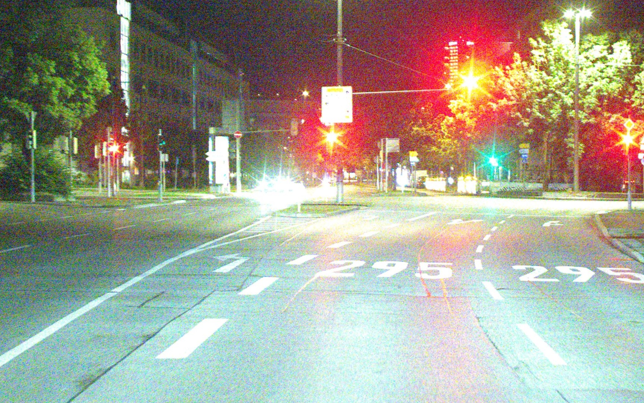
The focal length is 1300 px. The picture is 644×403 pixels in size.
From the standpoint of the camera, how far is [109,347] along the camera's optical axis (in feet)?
38.6

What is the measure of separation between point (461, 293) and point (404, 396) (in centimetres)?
871

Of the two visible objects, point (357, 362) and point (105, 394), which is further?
point (357, 362)

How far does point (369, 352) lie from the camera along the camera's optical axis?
11632mm

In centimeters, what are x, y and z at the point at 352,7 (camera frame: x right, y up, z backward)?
(148, 944, -6361)

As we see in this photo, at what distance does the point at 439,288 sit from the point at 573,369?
312 inches

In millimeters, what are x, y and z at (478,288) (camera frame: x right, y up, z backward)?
(2230, -1232, -18495)

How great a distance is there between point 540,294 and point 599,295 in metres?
0.81

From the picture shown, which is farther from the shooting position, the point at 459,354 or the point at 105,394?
the point at 459,354

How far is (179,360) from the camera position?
10.9 meters

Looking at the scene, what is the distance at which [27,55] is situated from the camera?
65.3 meters

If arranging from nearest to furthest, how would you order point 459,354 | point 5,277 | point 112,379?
point 112,379 → point 459,354 → point 5,277

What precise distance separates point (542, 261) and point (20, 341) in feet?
51.2

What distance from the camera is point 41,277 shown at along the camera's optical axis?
1856 centimetres

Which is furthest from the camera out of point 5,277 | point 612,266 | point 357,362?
point 612,266

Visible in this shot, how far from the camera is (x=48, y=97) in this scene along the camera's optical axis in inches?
2522

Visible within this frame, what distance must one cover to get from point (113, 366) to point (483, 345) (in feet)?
12.1

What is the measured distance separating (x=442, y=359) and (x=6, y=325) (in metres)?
4.54

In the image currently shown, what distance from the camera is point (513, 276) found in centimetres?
2105

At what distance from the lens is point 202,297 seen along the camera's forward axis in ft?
53.4

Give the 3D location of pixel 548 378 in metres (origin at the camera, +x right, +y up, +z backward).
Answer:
(1.78, -1.38, -10.21)

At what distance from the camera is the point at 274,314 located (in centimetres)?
1455
